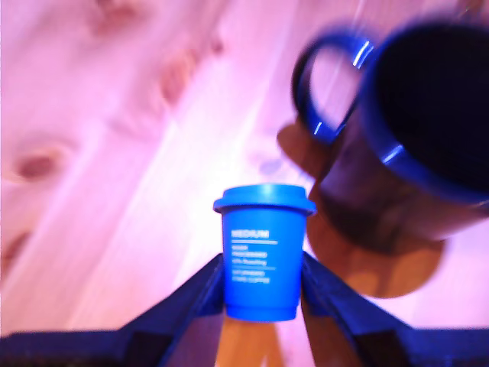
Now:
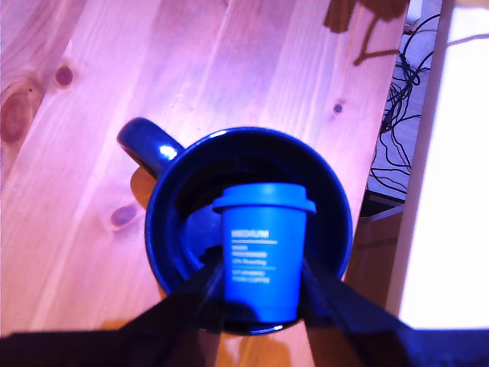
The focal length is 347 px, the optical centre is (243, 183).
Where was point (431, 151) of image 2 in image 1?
out of view
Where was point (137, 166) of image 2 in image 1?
[283, 122]
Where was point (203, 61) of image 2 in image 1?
hidden
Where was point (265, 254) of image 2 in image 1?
moved
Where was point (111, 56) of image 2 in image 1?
[258, 32]
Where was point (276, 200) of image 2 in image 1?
moved
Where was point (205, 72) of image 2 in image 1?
hidden
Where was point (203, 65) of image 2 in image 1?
hidden
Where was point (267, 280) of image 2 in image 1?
moved
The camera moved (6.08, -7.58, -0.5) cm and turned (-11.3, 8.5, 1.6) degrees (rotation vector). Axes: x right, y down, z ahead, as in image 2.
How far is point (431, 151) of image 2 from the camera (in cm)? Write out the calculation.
Match in image 1: out of view, so can't triangulate
Depth ~ 24.4 cm
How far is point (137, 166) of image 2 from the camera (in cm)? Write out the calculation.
Match in image 1: (283, 122)
Lens distortion: small
Corrected for the turn = (283, 122) rotated by (11.3, -8.5, -1.6) degrees = (229, 48)
Parallax in y = 48 - 166 = -118 px
Pixels from centre = 48 - 183 = -135 px
Depth = (focal length * move down - pixels from centre * move ahead) / parallax = (347 * (-7.58) - (-135) * (-0.5)) / (-118) = (-2630.26 - 67.5) / (-118) = -2697.76 / (-118) = 22.9 cm
